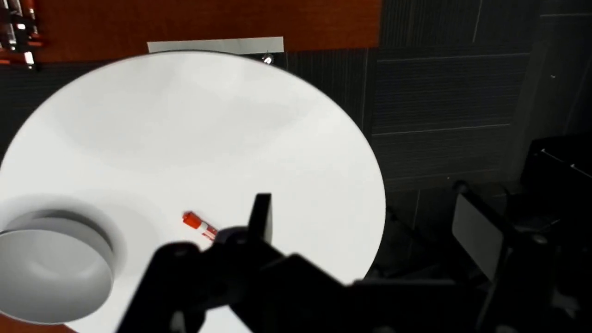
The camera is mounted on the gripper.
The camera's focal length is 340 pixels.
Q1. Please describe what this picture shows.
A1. The picture shows a white round tabletop holding a grey bowl-like object and a marker with a red-orange cap, with a dark gripper in the foreground and a dark floor beyond.

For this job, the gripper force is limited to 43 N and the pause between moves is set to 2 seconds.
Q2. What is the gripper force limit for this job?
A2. 43 N

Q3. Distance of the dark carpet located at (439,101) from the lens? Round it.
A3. Seen from the camera, the dark carpet located at (439,101) lies at a depth of 133 cm.

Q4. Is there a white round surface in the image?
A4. Yes, there is.

